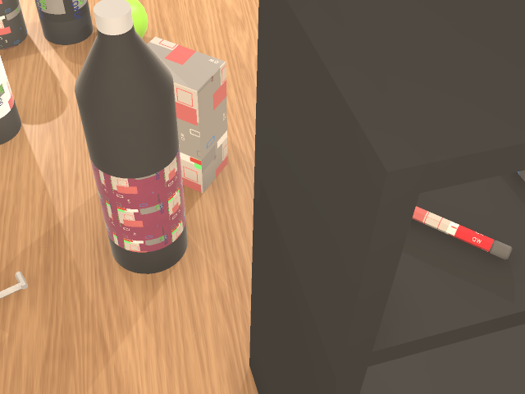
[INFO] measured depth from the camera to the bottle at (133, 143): 23.8 in
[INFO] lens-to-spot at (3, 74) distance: 33.0 in
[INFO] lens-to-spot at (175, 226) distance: 28.4 in
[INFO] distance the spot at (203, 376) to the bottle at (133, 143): 9.6 in
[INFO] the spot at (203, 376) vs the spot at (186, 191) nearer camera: the spot at (203, 376)
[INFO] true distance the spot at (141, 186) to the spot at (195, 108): 5.1 in
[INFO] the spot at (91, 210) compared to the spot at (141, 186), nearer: the spot at (141, 186)
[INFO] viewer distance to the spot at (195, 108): 28.9 in
